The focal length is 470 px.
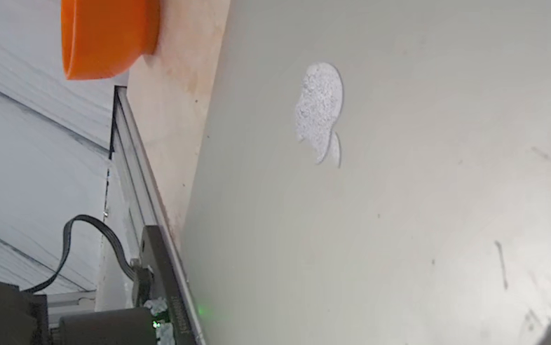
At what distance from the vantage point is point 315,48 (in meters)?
0.180

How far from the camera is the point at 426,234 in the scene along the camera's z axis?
119 mm

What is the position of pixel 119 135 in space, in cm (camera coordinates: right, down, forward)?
(-15.3, -3.3, 56.4)

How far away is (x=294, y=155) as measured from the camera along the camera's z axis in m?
0.193

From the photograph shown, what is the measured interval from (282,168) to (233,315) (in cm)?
9.0

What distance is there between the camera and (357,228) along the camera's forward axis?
15.0cm

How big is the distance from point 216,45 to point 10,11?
29.9 cm

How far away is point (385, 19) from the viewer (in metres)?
0.140

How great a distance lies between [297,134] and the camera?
19.2 cm

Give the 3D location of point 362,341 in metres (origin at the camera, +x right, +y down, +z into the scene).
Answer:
(0.028, 0.050, 0.144)

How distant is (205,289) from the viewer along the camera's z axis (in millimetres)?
299

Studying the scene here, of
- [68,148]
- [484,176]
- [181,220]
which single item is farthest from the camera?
[68,148]

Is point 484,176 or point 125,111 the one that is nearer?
point 484,176

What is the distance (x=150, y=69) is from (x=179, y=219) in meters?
0.148

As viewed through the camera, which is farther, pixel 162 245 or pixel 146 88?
pixel 146 88

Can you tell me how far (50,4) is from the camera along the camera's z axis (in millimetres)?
511

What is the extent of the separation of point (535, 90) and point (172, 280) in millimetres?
300

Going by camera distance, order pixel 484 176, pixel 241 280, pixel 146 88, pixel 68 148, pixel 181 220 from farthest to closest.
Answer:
pixel 68 148 > pixel 146 88 > pixel 181 220 > pixel 241 280 > pixel 484 176

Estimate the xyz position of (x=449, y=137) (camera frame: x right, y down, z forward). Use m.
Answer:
(0.044, -0.008, 0.112)

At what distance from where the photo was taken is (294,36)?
7.72 inches

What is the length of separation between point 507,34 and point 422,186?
43 mm

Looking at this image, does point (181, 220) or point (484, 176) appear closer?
point (484, 176)

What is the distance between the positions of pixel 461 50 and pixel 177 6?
0.298 metres
